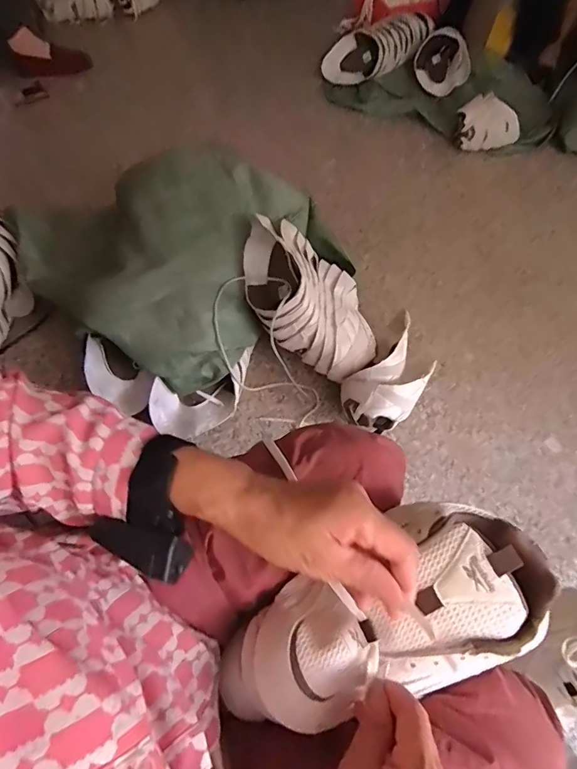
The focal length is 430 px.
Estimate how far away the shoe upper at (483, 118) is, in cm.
132.1
